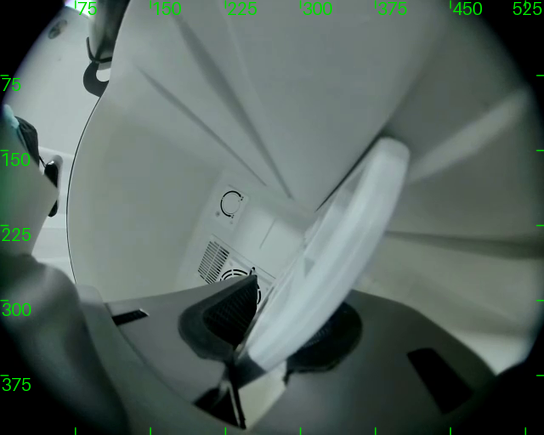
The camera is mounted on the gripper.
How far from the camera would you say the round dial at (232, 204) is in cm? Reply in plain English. About 21.2 cm.
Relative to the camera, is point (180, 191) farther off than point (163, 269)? Nope.
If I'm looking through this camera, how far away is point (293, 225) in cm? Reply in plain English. The depth is 18.4 cm.
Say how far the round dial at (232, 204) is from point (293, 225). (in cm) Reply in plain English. I'd say 10.7 cm.
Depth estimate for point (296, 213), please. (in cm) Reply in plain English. About 18.2 cm from the camera.
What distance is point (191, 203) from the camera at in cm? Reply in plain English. Somewhere near 19.4 cm.
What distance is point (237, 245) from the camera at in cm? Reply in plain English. It's about 20.6 cm away.
